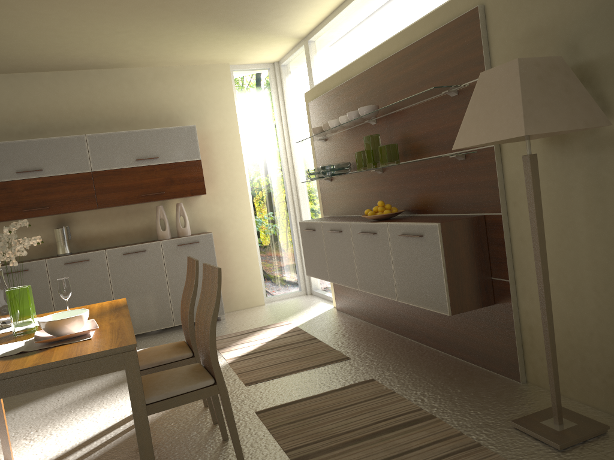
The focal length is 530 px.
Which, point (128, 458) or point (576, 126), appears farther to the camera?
point (128, 458)

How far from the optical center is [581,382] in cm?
284

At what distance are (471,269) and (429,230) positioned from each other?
36 cm

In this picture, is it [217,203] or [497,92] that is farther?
[217,203]

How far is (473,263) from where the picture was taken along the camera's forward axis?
327cm

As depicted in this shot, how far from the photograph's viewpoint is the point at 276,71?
669 cm

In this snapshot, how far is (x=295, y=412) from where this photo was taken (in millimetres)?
3251

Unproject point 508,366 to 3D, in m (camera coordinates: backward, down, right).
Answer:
(-3.31, 0.85, 1.25)

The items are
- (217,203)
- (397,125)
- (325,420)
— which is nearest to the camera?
(325,420)

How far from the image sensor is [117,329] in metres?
2.62

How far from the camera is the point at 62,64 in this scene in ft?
18.3

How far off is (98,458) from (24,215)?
323 cm

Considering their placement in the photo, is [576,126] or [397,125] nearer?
[576,126]

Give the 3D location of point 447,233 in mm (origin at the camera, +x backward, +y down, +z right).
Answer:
(-3200, 20, 843)

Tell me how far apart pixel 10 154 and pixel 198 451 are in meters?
3.91

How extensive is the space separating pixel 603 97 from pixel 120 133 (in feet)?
15.3

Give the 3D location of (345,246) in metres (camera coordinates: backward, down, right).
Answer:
(-4.48, 0.14, 0.33)

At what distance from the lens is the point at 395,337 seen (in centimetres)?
452

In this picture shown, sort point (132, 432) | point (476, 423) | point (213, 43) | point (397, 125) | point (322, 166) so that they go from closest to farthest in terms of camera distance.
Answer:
point (476, 423)
point (132, 432)
point (397, 125)
point (322, 166)
point (213, 43)

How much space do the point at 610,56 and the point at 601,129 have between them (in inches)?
12.8

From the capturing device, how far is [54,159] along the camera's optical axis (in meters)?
5.46

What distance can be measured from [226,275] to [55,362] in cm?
429

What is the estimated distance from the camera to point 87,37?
15.9ft
